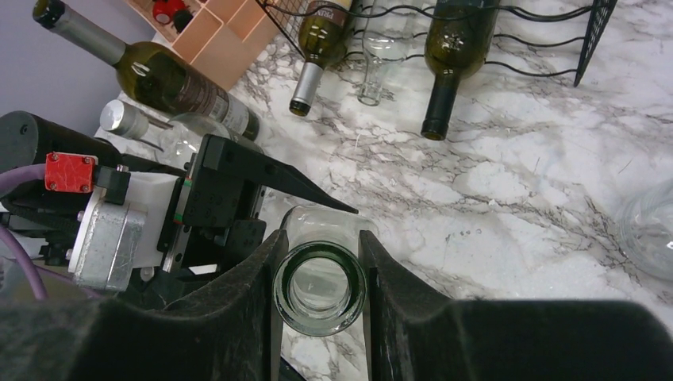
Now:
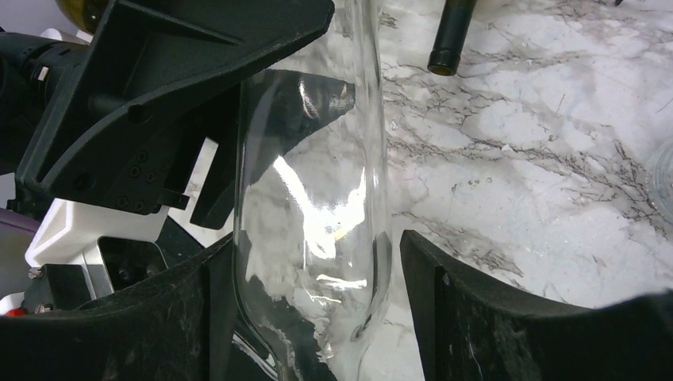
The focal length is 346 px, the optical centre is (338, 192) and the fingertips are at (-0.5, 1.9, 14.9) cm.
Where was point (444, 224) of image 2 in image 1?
[440, 271]
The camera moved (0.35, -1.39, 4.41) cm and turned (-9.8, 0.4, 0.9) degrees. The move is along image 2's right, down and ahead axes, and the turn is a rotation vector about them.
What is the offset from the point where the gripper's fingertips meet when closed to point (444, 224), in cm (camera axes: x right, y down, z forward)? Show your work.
In image 1: (440, 271)
Lens distortion: small
Without the rotation = (440, 271) rotated by (9.8, -0.4, -0.9) degrees = (436, 209)
Shift in y = 209 - 224 = -15 px
Pixels from centre = 209 - 192 = 17 px
Depth = (focal length * move down - pixels from centre * move ahead) / shift = (346 * (-1.39) - 17 * 4.41) / (-15) = (-480.94 - 74.97) / (-15) = -555.91 / (-15) = 37.1 cm
Right of the camera = (x - centre x) * depth / focal length = (444 - 338) * 37.1 / 346 = 11.4 cm
Down from the camera = (y - centre y) * depth / focal length = (224 - 192) * 37.1 / 346 = 3.4 cm
Offset = (right, down, depth) - fingertips = (11.4, 3.4, 37.1) - (-0.5, 1.9, 14.9) = (11.9, 1.5, 22.2) cm
If I closed now, would that point be between the fingertips? no
